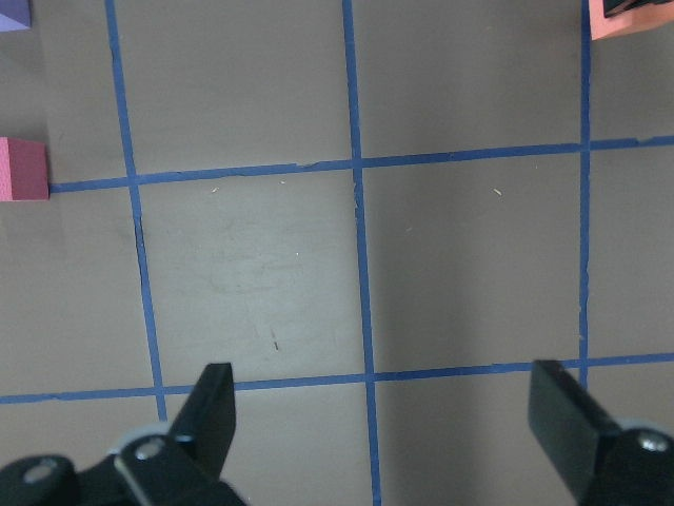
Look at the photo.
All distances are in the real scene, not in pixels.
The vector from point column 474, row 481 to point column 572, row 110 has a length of 0.429 m.
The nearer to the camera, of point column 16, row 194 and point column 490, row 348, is point column 16, row 194.
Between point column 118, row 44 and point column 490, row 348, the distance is 0.512 m.
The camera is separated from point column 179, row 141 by 0.521 m.
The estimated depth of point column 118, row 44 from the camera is 0.507 m.
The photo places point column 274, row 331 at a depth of 0.551 m.
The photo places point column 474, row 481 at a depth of 0.576 m.
